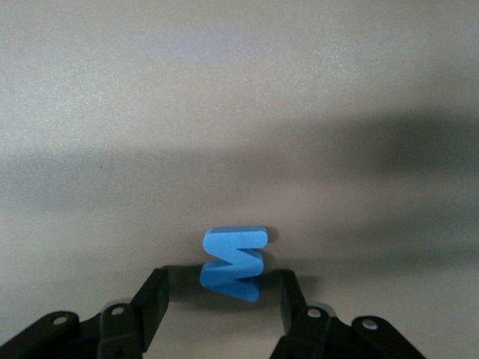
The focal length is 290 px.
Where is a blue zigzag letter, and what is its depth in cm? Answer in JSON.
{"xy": [234, 264], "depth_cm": 14.4}
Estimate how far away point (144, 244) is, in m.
0.151
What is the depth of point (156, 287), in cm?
13.6
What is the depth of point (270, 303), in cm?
15.6
